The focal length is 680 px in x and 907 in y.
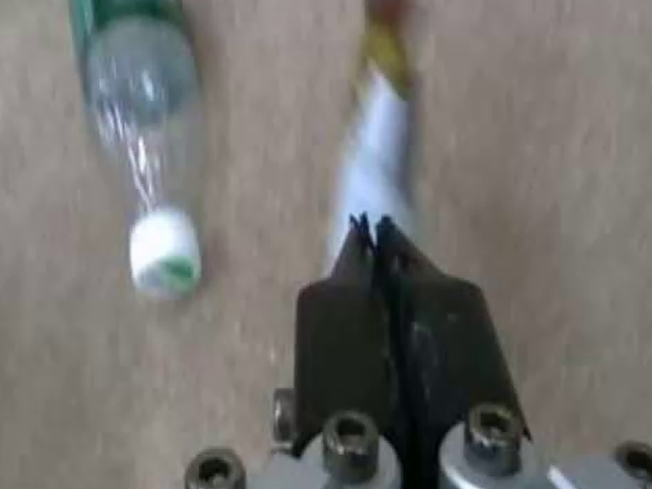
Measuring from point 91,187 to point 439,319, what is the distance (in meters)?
0.312

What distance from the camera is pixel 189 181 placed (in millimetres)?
339

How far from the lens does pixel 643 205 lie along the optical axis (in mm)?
245

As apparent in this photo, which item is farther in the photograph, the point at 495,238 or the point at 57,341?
the point at 57,341

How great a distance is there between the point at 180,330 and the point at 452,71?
156 mm

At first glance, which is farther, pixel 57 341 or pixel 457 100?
pixel 57 341

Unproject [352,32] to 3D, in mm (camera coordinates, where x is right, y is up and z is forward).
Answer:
(13, 77, 331)

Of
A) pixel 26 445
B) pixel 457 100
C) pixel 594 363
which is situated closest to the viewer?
pixel 594 363

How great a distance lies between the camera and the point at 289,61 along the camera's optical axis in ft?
1.126

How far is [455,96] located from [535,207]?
5.5cm

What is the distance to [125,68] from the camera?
0.331 m

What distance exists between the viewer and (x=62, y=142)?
408mm

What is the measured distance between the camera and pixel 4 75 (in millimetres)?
456

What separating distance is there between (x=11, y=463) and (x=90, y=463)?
2.22 inches

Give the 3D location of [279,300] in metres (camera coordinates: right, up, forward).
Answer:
(-0.021, -0.019, 0.304)

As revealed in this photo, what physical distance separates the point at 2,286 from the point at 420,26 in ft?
0.874

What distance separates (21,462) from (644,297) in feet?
0.985

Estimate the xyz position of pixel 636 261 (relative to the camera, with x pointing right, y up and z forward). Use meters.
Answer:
(0.111, -0.005, 0.241)

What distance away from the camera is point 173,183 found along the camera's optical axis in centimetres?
33.2

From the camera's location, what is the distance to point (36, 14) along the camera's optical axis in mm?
461

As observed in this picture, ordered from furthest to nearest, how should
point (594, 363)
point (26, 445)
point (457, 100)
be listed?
1. point (26, 445)
2. point (457, 100)
3. point (594, 363)

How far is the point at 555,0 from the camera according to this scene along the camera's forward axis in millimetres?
286

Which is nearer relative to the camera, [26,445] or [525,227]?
[525,227]
